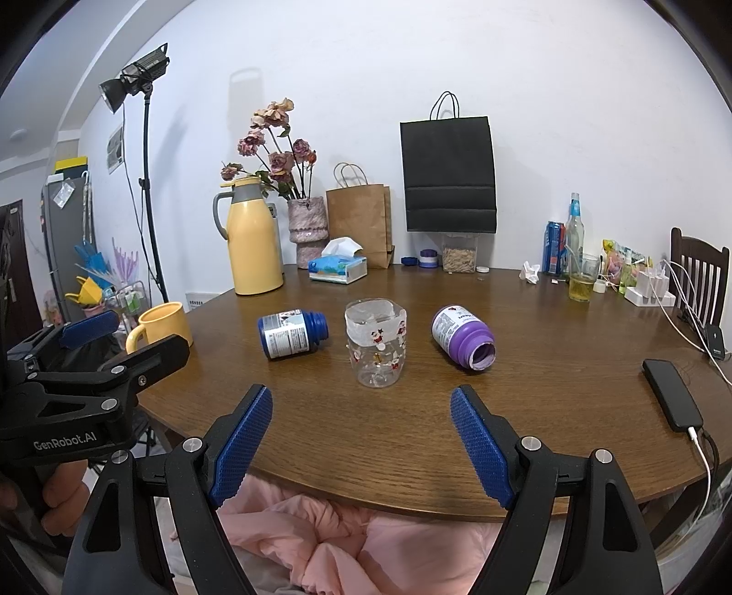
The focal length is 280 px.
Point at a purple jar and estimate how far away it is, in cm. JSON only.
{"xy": [463, 335], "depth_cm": 32.7}
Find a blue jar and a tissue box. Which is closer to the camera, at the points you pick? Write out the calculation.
Blue jar: pixel (296, 331), depth: about 38.2 cm
Tissue box: pixel (336, 269), depth: about 72.0 cm
Comparison: 38.2 < 72.0
Answer: blue jar
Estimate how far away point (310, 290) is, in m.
0.704
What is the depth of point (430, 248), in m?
0.874
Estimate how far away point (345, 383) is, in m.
0.341
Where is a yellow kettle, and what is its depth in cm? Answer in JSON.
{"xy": [250, 236], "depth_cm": 65.0}
